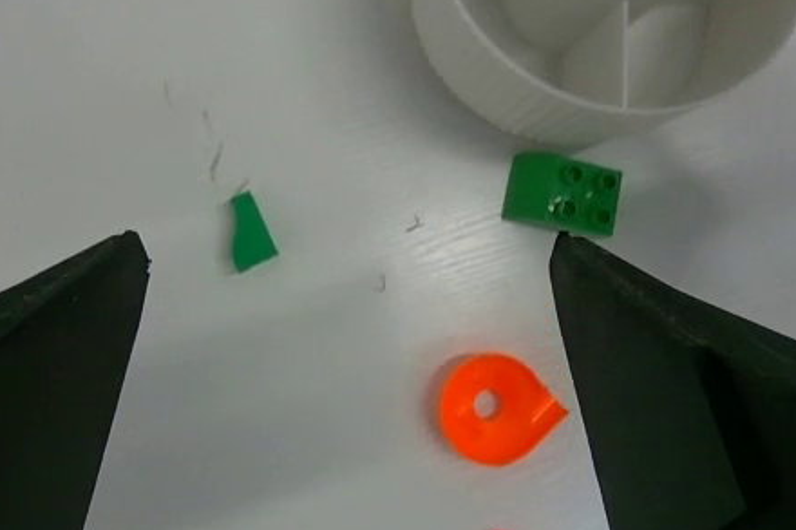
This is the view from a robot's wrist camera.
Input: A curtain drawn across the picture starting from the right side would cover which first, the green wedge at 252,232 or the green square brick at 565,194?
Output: the green square brick
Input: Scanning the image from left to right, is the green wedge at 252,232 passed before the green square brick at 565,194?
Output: yes
